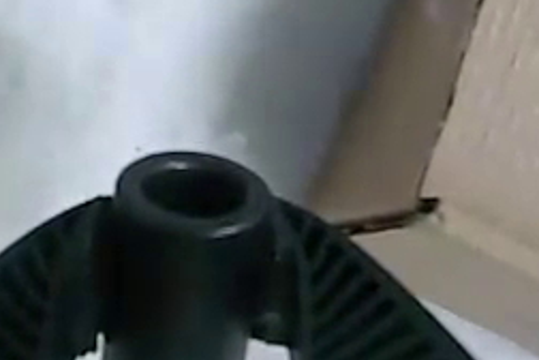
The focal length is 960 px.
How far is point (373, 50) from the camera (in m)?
0.192
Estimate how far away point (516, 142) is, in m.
0.192
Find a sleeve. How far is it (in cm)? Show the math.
Pixel: (182, 341)
Edges: (109, 301), (260, 315)
Span in pixels = √((260 − 109)² + (315 − 301)²) = 152 px
Physical span ≈ 1.9 cm
Distance from the camera = focal length × physical span ÷ span in pixels = 960 × 1.9 ÷ 152 = 12.0 cm
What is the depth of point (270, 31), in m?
0.188
